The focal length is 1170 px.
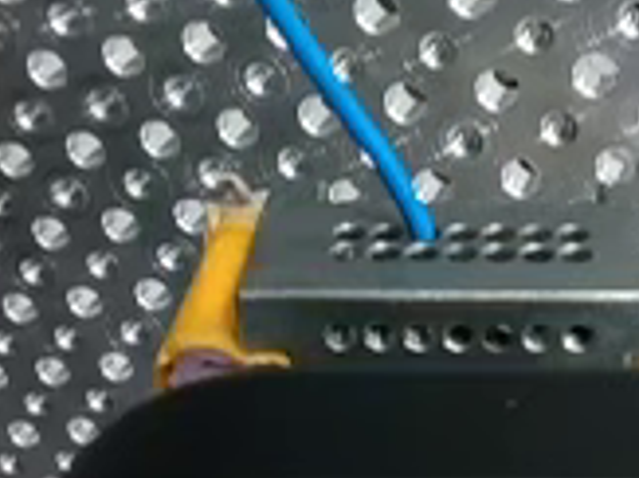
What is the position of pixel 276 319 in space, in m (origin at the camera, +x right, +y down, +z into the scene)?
(-0.004, 0.008, 0.116)

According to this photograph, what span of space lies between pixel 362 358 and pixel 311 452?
0.035m

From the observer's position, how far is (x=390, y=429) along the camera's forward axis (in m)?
0.083

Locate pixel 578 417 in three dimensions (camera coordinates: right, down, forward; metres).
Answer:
(0.018, 0.013, 0.082)

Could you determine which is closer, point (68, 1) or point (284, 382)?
point (284, 382)

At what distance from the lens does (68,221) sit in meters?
0.290

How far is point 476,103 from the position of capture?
23.1 centimetres

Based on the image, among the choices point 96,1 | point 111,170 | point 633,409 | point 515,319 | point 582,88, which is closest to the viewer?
point 633,409

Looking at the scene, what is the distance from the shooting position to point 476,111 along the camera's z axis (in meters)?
0.232

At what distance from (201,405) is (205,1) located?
0.549ft

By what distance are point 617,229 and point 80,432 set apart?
0.791ft

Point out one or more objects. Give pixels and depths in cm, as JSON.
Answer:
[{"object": "grey connector", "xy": [460, 260], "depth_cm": 11.5}]

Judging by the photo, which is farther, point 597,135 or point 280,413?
point 597,135

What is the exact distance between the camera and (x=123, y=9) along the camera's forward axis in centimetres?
25.0

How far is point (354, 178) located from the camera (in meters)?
0.253

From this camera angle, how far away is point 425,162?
0.799 feet

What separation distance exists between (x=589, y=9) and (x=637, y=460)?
14.9cm

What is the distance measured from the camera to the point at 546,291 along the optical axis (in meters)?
0.109
